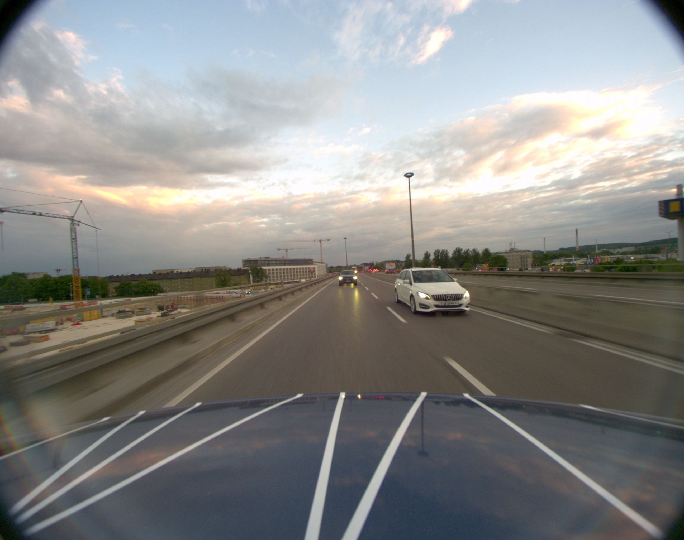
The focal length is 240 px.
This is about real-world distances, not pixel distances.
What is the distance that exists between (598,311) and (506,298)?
309 centimetres

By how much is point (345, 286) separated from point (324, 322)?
15.9 metres

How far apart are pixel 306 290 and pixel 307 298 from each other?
10.1ft

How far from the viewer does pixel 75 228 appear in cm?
6734

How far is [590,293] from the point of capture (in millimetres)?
11315

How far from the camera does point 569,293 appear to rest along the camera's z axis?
11.5m

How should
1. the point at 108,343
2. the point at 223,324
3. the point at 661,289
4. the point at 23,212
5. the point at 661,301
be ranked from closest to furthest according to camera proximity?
the point at 108,343 < the point at 223,324 < the point at 661,301 < the point at 661,289 < the point at 23,212

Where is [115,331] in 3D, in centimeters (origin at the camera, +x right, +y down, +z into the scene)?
(-4135, 1075, 4370)

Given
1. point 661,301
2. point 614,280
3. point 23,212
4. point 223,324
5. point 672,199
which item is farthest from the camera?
point 23,212

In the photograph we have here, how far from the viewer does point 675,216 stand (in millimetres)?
51195

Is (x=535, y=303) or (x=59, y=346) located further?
(x=59, y=346)

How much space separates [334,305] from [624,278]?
1565 cm

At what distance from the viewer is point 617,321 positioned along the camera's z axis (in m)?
5.00

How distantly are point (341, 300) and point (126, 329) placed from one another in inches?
1933

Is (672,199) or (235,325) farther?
(672,199)

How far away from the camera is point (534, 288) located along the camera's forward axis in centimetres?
1417

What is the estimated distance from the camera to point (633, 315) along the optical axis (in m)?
4.81

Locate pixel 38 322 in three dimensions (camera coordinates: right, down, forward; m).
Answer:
(-58.29, 9.58, 45.87)

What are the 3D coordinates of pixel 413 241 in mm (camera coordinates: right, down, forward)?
(22304, -9887, 76497)

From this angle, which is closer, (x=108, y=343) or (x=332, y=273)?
(x=108, y=343)

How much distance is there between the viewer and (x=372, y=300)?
1271 centimetres

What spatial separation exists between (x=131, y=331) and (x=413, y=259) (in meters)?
69.7

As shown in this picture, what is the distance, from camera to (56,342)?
3806 centimetres
